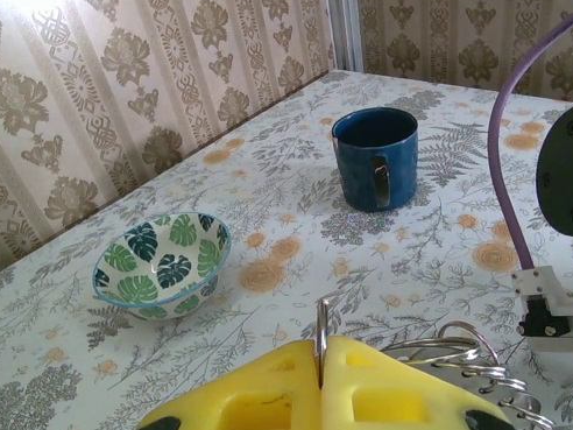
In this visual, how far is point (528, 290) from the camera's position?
0.902 feet

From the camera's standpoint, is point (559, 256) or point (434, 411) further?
point (559, 256)

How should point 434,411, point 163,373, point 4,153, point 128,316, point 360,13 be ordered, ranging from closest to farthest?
point 434,411, point 163,373, point 128,316, point 4,153, point 360,13

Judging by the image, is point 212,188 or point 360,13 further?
point 360,13

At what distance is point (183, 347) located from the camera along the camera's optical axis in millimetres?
395

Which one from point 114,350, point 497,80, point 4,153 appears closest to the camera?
point 114,350

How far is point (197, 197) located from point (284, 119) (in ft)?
0.718

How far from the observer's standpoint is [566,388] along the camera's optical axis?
300mm

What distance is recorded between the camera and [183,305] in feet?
1.261

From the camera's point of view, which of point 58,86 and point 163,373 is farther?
point 58,86

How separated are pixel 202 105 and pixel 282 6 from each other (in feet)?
0.736

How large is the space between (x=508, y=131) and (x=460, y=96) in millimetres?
130

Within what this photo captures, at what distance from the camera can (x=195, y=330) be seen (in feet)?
1.338

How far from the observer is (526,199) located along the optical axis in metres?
0.458

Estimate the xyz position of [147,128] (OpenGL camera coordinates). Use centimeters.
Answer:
(-19.1, 11.9, -63.3)

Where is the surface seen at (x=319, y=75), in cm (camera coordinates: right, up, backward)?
(6.4, 26.9, -86.0)

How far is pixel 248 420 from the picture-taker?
75 mm

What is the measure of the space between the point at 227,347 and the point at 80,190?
0.327m

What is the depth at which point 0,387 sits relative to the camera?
399 mm

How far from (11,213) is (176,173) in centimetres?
20.3

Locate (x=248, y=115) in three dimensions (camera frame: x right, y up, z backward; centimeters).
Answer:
(-6.3, 16.6, -76.0)

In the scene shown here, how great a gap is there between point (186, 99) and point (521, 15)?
507mm

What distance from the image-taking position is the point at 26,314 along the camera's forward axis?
1.532ft
